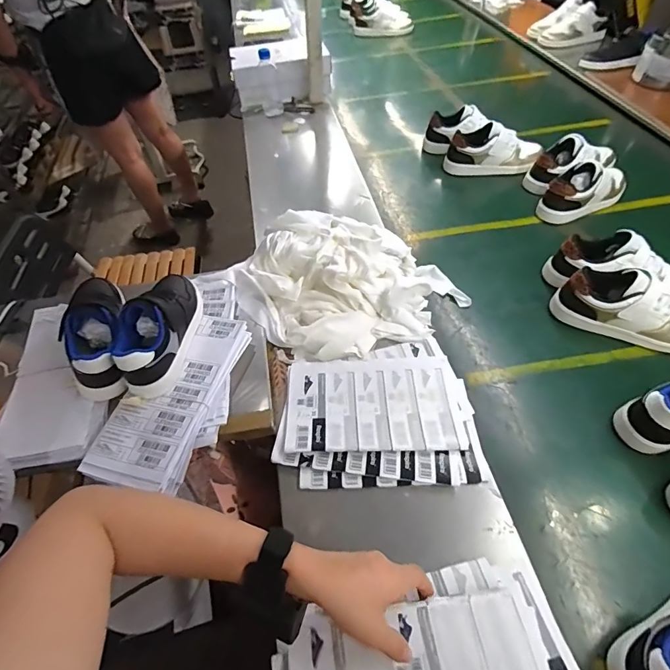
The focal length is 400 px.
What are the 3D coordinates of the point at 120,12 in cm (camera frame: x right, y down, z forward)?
(-70.4, -105.5, 125.9)

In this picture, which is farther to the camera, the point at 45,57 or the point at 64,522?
the point at 45,57

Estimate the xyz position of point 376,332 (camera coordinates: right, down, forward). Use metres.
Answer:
(0.065, -0.005, 0.636)

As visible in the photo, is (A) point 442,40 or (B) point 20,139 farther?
(A) point 442,40

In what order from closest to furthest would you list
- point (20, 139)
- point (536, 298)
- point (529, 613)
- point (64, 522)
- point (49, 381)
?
1. point (64, 522)
2. point (529, 613)
3. point (49, 381)
4. point (536, 298)
5. point (20, 139)

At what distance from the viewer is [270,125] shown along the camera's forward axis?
1.162m

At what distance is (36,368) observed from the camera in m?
0.559

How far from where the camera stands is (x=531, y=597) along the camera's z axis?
42.9 cm

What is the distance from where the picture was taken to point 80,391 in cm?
53.8

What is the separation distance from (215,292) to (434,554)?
485 mm

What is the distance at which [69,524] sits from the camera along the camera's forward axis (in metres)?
0.310

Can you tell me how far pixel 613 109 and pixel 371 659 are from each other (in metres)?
1.536

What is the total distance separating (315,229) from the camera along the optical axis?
66.5 centimetres

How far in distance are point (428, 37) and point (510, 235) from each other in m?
1.614

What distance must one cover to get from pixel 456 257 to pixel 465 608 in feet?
1.944

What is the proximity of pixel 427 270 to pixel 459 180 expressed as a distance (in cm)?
36.3

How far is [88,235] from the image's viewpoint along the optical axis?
195.8 centimetres

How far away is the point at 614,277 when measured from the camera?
25.88 inches

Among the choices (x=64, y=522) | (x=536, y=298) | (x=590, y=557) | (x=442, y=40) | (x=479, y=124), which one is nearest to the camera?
(x=64, y=522)

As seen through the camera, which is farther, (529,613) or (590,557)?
(590,557)

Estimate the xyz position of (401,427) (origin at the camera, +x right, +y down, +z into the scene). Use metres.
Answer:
(0.089, 0.124, 0.539)

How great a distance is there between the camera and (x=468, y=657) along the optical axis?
380mm

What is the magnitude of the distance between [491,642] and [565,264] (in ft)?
1.879
